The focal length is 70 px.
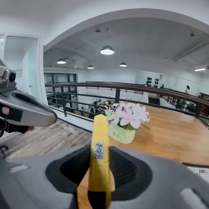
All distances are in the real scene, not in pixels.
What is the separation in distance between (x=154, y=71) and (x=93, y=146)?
6.540m

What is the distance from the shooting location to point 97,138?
0.343ft

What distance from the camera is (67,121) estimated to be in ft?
5.492

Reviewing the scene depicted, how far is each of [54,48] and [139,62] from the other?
555.1 cm

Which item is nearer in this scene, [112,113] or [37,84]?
[112,113]

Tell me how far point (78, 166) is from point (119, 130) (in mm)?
252

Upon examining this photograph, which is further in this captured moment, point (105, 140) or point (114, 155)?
point (105, 140)

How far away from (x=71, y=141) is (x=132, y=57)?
19.186 feet

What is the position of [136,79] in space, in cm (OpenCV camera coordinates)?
(270.2, -209.8, 578.5)

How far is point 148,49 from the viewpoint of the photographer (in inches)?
139.41

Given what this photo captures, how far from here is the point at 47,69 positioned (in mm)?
3561

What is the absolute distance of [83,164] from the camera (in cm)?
7.7

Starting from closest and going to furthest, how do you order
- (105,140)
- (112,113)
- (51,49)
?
(105,140) → (112,113) → (51,49)

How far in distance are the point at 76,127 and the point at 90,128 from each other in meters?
0.377

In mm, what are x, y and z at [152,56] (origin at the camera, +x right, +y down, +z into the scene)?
(3252, -3210, 4003)

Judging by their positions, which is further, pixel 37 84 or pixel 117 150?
pixel 37 84

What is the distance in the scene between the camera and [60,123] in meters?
1.630

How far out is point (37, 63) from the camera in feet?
4.601

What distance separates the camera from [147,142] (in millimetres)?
311

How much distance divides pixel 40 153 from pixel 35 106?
53.57 inches

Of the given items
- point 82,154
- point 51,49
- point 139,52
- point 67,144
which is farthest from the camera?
point 139,52

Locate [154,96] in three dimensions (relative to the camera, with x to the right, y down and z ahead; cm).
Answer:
(374.2, -67.2, 499.2)

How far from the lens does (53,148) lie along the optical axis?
3.062 feet
